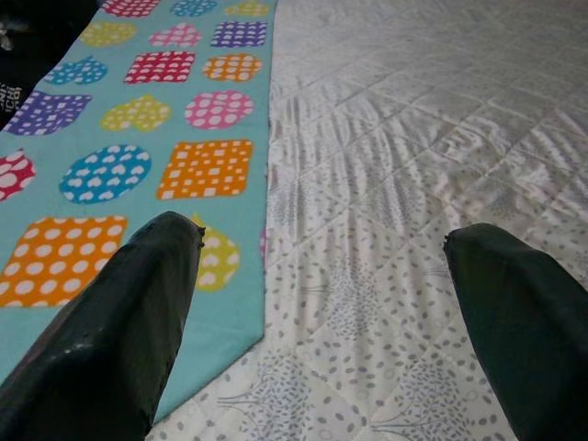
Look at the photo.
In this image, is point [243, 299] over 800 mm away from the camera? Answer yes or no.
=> no
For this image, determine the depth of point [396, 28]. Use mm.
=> 908 mm
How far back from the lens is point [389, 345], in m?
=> 0.379 m
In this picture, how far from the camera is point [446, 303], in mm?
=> 409 mm
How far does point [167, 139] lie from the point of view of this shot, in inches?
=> 24.6 in
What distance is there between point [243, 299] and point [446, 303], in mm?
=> 223 mm
